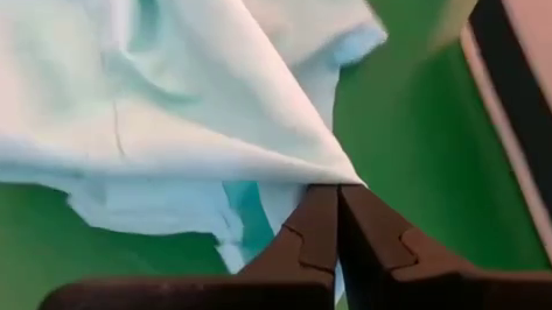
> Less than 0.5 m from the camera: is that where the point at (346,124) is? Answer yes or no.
yes
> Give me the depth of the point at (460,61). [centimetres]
44.7 cm
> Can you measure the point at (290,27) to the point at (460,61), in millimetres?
234 mm
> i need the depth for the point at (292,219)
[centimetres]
7.9 cm
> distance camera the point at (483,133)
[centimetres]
40.3 cm
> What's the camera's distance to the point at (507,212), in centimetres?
36.0 cm
